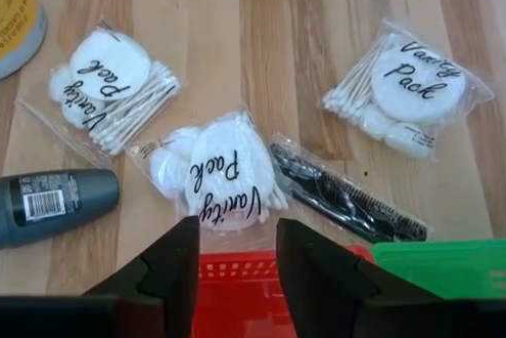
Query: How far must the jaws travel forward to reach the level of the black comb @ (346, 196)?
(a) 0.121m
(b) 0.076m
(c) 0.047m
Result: (a)
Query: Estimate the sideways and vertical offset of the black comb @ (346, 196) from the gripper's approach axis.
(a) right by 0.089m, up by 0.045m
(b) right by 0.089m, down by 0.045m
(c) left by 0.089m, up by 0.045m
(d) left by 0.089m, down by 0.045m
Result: (b)
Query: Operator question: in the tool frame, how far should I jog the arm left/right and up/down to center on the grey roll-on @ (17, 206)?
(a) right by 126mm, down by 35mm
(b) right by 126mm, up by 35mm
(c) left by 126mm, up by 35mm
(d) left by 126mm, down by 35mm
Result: (d)
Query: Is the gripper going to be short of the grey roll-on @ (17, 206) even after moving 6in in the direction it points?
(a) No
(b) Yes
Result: (a)
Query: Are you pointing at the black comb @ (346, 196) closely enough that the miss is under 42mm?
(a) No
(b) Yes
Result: (a)
